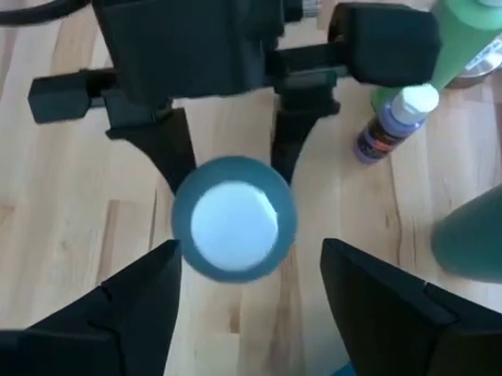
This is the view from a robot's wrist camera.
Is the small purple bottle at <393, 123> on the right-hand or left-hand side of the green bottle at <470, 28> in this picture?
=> Left
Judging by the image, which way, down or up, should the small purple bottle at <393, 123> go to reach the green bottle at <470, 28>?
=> Up
